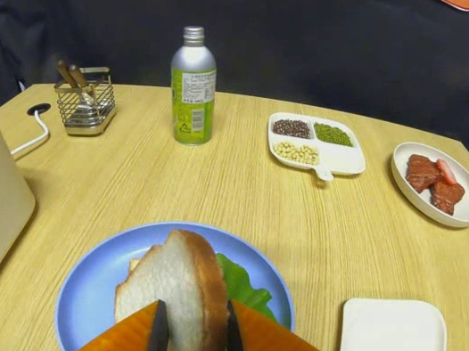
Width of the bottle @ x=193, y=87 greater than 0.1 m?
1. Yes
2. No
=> 2
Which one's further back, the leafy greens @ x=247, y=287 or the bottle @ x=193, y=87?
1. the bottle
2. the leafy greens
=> 1
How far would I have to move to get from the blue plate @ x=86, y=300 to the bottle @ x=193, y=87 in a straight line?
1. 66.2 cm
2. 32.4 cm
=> 2
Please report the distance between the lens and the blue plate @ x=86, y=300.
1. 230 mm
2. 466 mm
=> 1
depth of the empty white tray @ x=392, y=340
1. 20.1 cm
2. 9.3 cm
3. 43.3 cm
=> 1
